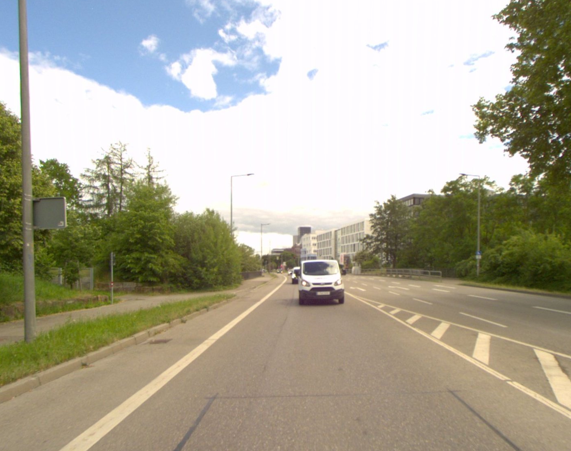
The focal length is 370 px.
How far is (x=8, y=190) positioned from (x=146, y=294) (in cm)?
1659

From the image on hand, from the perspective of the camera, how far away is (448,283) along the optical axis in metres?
32.2

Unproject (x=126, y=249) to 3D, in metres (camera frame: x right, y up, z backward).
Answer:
(-11.91, -1.90, -28.59)

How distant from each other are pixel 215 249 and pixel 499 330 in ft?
81.5

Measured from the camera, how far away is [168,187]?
35.6 meters

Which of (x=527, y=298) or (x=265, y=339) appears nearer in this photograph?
(x=265, y=339)

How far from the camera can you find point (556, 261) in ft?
80.9

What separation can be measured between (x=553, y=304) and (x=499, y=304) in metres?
2.19

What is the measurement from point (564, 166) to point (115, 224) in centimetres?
3372

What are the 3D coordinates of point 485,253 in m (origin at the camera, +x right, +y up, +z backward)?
(19.40, -2.78, -34.81)

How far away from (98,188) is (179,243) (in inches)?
533

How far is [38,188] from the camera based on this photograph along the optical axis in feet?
49.7

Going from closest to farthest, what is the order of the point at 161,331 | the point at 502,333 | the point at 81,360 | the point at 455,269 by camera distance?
the point at 81,360, the point at 502,333, the point at 161,331, the point at 455,269

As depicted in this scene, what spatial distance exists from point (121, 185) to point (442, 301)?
3513cm

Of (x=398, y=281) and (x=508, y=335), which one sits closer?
(x=508, y=335)

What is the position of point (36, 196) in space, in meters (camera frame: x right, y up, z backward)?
(-8.67, 0.91, -13.74)

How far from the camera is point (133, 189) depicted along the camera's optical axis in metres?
33.7

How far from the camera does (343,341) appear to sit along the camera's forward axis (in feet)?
26.9

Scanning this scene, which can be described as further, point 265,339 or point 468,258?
point 468,258

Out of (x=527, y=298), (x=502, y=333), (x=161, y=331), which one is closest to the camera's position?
(x=502, y=333)

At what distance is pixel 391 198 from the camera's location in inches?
2899

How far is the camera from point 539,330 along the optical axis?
8970 mm

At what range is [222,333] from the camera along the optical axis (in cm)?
977
